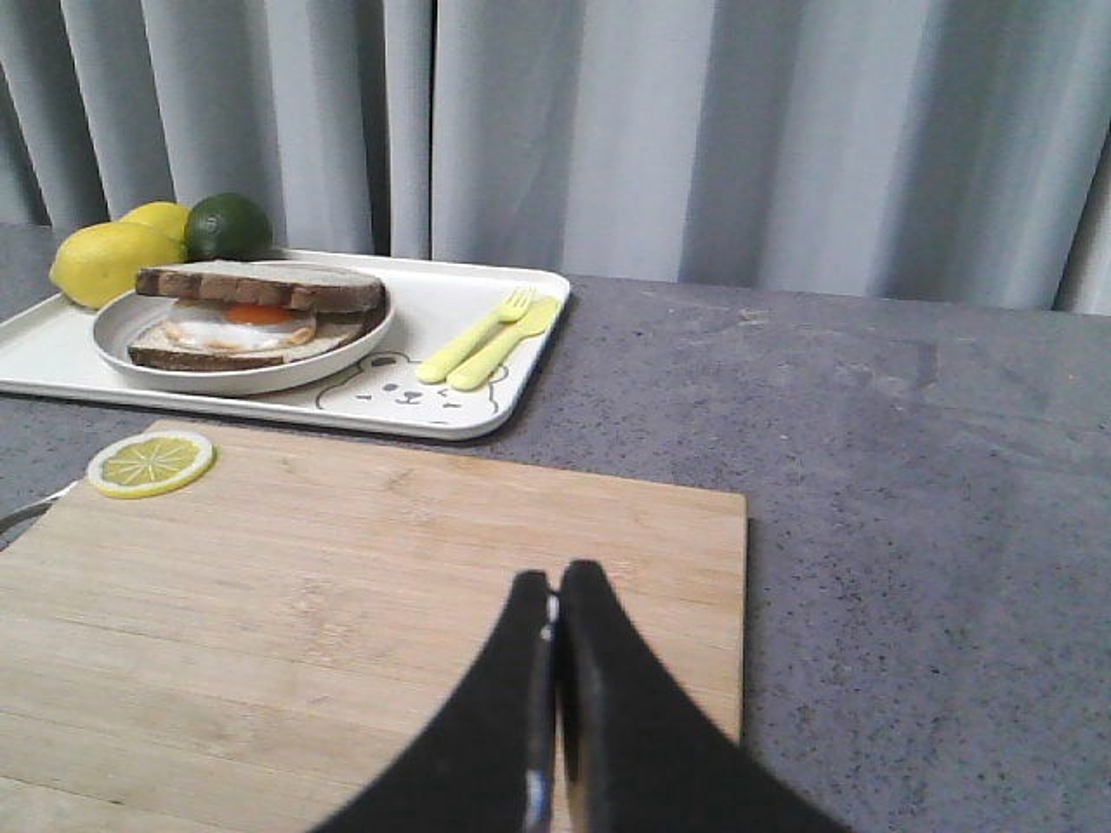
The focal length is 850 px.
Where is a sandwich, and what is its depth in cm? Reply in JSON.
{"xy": [236, 316], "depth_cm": 57.2}
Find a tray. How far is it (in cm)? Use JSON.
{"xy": [47, 354], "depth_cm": 58.2}
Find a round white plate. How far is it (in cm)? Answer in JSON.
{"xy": [117, 325], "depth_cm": 59.8}
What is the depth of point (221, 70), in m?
0.765
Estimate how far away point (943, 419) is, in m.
0.532
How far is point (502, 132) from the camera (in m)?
0.733
